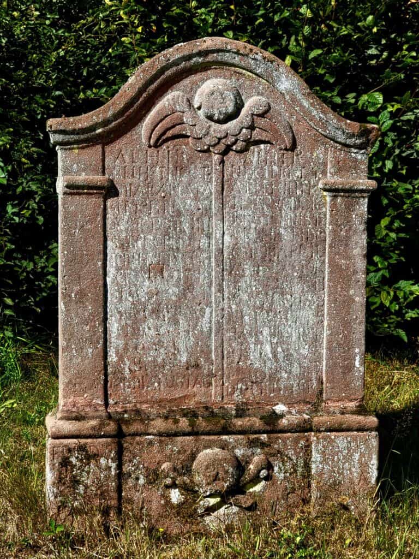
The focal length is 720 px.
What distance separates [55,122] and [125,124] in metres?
0.30

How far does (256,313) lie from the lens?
3.27 m

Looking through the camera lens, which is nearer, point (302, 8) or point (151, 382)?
point (151, 382)

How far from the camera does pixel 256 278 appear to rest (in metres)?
3.26

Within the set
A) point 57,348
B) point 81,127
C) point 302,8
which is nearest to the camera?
point 81,127

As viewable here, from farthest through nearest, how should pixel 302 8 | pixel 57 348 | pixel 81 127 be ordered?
1. pixel 57 348
2. pixel 302 8
3. pixel 81 127

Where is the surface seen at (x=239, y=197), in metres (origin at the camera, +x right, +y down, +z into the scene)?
(0.14, -0.37, 3.22)

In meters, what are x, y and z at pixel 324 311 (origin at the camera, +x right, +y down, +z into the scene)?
(0.53, 0.15, 3.31)

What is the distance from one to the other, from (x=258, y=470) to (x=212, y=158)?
4.66 ft

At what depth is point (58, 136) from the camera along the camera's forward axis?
3.10 m

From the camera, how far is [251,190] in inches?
127

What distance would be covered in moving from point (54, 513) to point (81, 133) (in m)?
1.66

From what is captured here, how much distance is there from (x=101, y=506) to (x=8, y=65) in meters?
3.29

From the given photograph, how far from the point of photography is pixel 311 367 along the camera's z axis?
10.9ft

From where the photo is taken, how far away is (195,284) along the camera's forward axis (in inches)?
127

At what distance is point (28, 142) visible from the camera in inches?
192

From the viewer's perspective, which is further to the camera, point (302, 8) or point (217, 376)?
point (302, 8)

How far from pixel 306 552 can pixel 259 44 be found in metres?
3.18

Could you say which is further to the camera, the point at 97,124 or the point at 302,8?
the point at 302,8

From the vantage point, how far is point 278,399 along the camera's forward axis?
3.33 metres

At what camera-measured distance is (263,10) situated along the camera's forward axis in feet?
15.3

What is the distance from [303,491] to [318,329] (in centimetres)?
74

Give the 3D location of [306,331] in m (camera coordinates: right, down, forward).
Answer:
(0.45, 0.24, 3.31)
